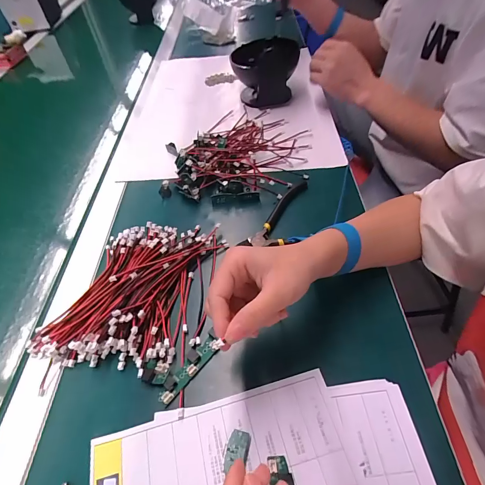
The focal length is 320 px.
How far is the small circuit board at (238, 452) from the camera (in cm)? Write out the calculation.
Edge pixels: (235, 428), (226, 474)
Physical size ≈ 3.7 cm
Apparent size = √((235 - 226)² + (474 - 428)²) = 47 px
Distance from the camera = focal length · physical size / apparent size = 320 · 3.7 / 47 = 25.2 cm
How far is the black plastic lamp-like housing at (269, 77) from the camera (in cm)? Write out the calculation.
Edge pixels: (264, 38), (264, 108)
Physical size ≈ 13.7 cm
Apparent size = 108 - 38 = 70 px
Distance from the camera = focal length · physical size / apparent size = 320 · 13.7 / 70 = 62.6 cm
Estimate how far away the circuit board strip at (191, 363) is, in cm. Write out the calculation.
Edge pixels: (215, 338), (159, 400)
Physical size ≈ 8.1 cm
Apparent size = √((215 - 159)² + (400 - 338)²) = 84 px
Distance from the camera = focal length · physical size / apparent size = 320 · 8.1 / 84 = 30.9 cm
